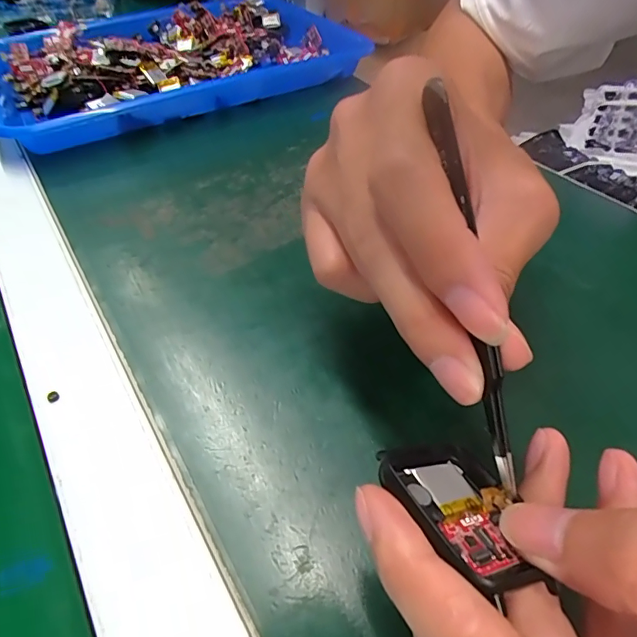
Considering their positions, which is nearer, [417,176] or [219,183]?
[417,176]

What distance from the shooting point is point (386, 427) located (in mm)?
188

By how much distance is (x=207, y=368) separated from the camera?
0.701 ft

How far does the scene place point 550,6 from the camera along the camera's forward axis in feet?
0.908

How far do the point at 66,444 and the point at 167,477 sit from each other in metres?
0.049

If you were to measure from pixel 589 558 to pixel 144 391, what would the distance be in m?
0.173

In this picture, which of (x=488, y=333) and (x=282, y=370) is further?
(x=282, y=370)

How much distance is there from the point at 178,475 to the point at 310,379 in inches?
2.64

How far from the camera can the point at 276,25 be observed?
496mm

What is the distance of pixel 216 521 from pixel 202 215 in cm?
19.7

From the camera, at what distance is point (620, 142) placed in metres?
0.931

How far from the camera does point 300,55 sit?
1.503ft

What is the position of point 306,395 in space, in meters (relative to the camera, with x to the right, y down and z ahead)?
(-0.005, 0.034, 0.201)

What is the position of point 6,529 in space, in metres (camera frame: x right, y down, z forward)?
(-0.119, 0.080, 0.174)

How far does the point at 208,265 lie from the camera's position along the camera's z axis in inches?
10.24

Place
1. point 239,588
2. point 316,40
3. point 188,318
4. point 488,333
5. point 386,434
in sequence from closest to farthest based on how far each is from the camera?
1. point 488,333
2. point 239,588
3. point 386,434
4. point 188,318
5. point 316,40

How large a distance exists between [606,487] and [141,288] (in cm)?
22.3

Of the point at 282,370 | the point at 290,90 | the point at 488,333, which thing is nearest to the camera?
the point at 488,333

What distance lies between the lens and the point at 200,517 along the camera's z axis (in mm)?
166

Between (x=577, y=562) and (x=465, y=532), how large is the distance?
0.025m

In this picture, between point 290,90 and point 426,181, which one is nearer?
point 426,181

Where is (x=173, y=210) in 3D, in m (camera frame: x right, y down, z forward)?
(-0.094, -0.070, 0.299)

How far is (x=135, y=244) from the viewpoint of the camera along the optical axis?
0.273 metres
